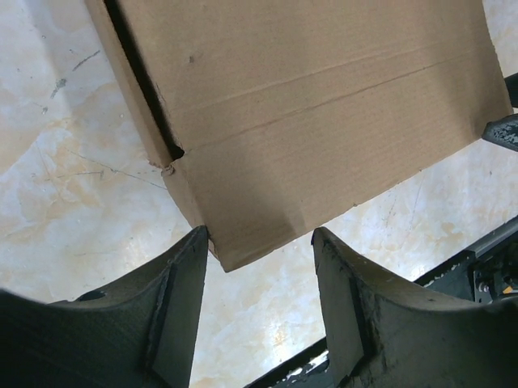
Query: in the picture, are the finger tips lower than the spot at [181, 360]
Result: nope
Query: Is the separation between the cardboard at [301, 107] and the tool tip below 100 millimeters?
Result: yep
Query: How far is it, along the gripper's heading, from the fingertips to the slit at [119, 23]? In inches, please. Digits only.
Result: 2.5
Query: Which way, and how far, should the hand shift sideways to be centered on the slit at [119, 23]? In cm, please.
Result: left 6.4
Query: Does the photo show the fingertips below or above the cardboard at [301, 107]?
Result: below
